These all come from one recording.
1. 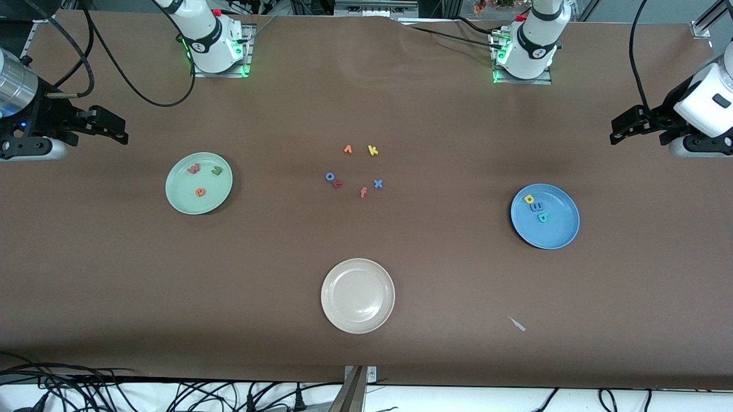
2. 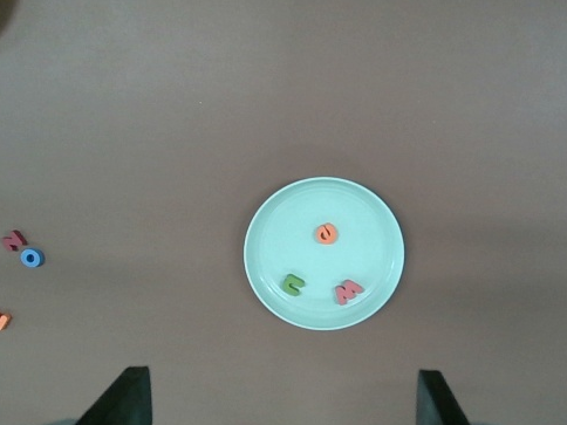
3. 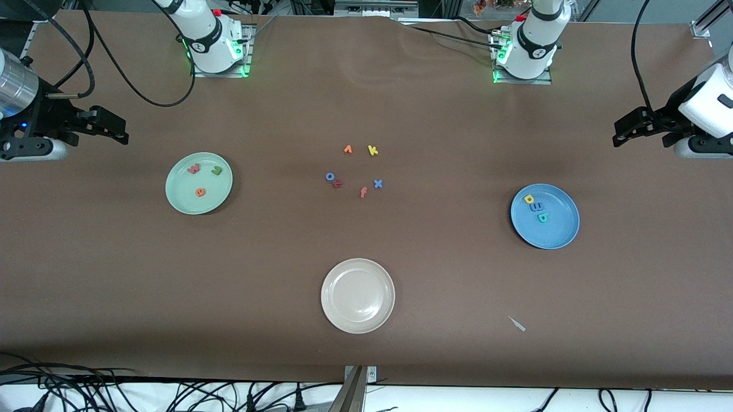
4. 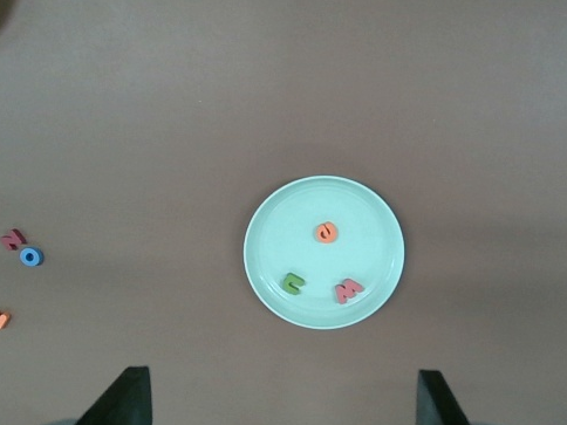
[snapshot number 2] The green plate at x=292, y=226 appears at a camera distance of 22.6in.
